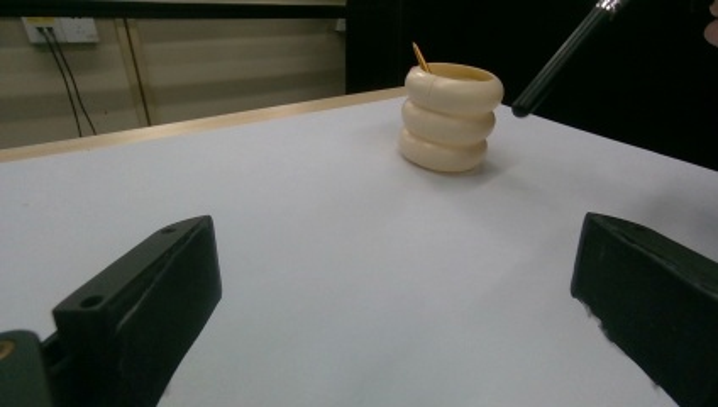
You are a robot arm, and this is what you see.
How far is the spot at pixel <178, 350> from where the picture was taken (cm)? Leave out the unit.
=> 7.4
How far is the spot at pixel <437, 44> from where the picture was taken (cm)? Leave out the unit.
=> 136.9
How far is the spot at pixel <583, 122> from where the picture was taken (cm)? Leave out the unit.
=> 98.8
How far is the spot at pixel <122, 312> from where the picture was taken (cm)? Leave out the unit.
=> 6.0
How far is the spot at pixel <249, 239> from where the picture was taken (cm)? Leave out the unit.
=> 28.0
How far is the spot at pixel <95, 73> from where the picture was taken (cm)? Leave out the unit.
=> 122.7
